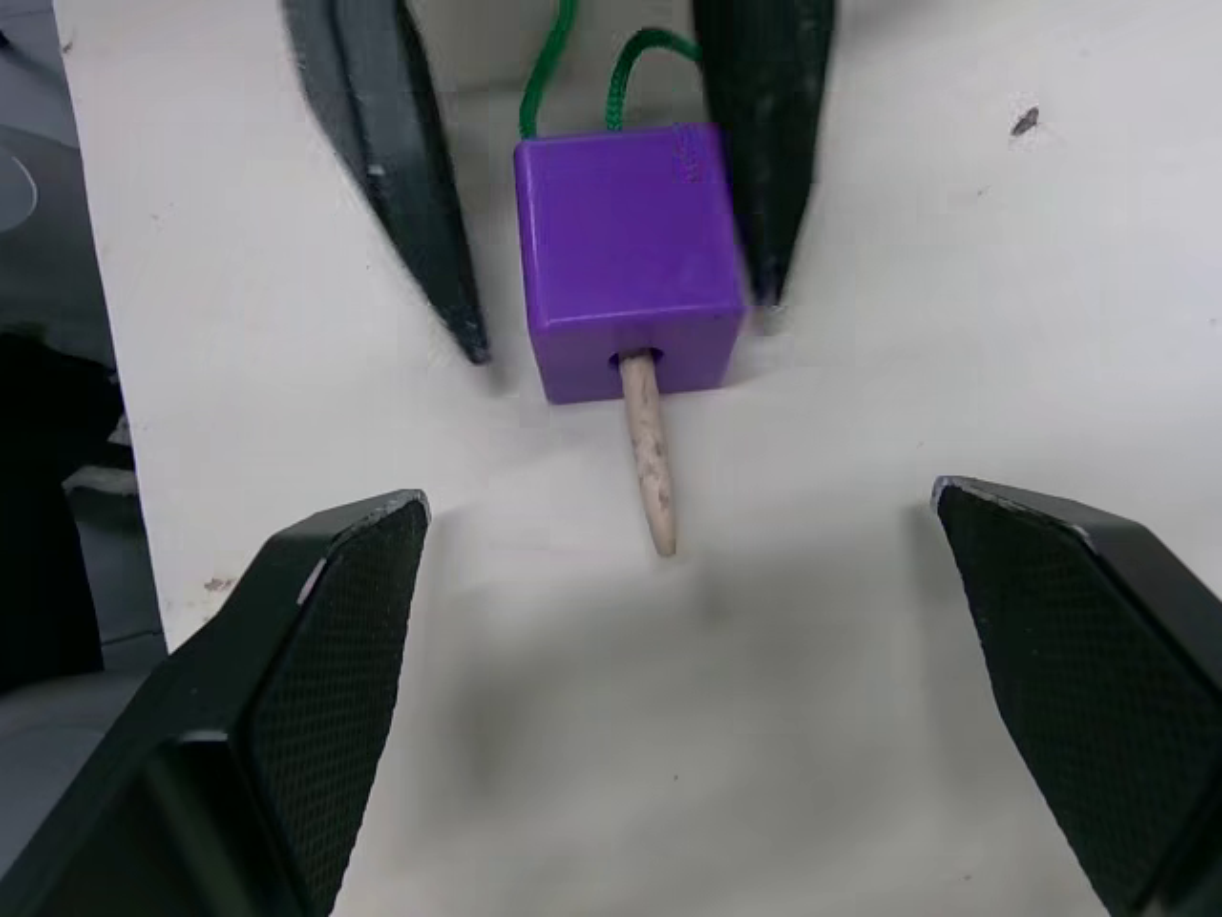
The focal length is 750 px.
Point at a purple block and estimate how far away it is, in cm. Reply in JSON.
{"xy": [625, 218], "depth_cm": 9.7}
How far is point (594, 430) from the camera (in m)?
0.120
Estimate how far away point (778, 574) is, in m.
0.114
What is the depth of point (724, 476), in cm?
11.8
